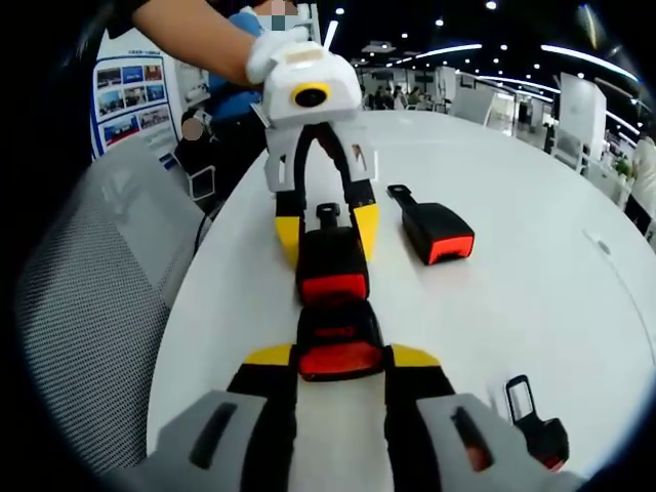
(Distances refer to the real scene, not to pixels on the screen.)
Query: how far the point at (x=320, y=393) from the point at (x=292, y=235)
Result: 123 millimetres
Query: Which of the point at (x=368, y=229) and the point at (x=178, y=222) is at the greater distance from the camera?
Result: the point at (x=178, y=222)
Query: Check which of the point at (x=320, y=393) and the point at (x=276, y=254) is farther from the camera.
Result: the point at (x=276, y=254)
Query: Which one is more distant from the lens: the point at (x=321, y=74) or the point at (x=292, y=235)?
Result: the point at (x=292, y=235)
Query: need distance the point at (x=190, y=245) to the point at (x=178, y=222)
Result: 36 millimetres
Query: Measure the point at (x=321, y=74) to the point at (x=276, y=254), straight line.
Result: 167 millimetres
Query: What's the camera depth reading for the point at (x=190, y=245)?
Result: 249 millimetres
